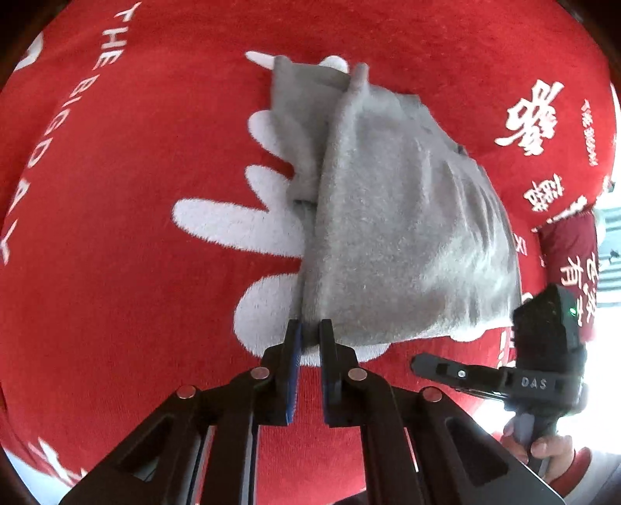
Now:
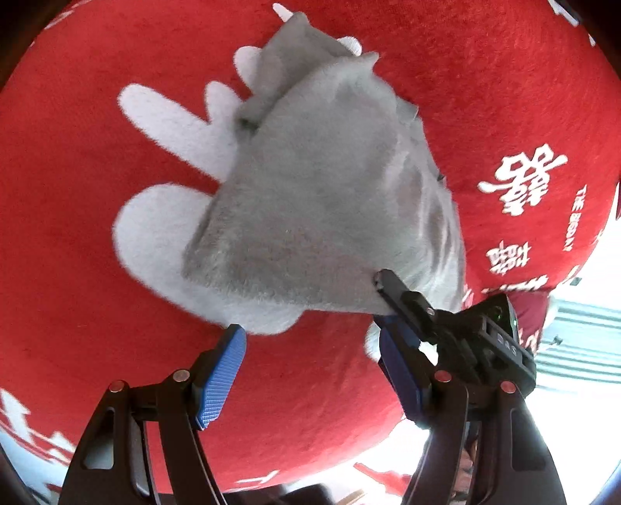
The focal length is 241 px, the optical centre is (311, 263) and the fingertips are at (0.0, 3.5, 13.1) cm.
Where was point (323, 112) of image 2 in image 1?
[356, 164]
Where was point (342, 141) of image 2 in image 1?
[380, 184]
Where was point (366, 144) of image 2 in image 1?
[397, 171]
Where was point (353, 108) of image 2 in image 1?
[374, 141]
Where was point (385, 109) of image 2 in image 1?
[394, 117]
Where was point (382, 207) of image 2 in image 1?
[429, 224]
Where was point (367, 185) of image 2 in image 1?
[412, 212]
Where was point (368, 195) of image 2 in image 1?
[416, 220]
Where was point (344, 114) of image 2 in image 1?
[370, 153]
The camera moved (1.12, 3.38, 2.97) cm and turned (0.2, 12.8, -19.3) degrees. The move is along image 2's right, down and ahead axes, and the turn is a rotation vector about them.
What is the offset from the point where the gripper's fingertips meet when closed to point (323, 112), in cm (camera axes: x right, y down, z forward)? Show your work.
In image 1: (356, 164)
Lens distortion: too large to triangulate
Depth by eye ≈ 13.9 cm
Right of the camera ≈ 0.8 cm
Down from the camera ≈ -10.1 cm
From the fingertips = (right, down, depth) − fingertips = (0.8, -10.1, 13.9) − (0.0, 3.5, 13.1) = (0.8, -13.6, 0.8) cm
Between the fingers? no
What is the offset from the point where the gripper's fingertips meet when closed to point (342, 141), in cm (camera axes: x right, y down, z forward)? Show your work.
In image 1: (380, 184)
Lens distortion: too large to triangulate
Depth by eye ≈ 14.9 cm
Right of the camera ≈ 2.1 cm
Down from the camera ≈ -8.4 cm
From the fingertips = (right, down, depth) − fingertips = (2.1, -8.4, 14.9) − (0.0, 3.5, 13.1) = (2.1, -11.9, 1.8) cm
Between the fingers? no
